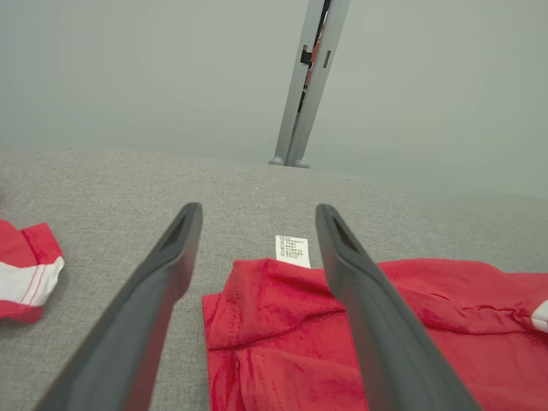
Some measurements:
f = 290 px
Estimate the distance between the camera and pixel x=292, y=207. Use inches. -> Pixel x=292, y=207 has a depth from the camera of 12.7 inches.
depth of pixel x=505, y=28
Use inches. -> Pixel x=505, y=28 sits 24.9 inches from the camera.
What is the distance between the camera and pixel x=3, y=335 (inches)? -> By my estimate, pixel x=3, y=335 is 6.1 inches from the camera.
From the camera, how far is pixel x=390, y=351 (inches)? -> Measured from the camera, pixel x=390, y=351 is 2.5 inches away.
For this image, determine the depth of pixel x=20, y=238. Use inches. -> From the viewpoint of this photo, pixel x=20, y=238 is 7.7 inches away.
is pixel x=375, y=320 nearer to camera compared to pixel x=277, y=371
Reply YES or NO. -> YES.
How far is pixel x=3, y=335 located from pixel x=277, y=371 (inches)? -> The vector from pixel x=3, y=335 to pixel x=277, y=371 has a length of 6.5 inches.
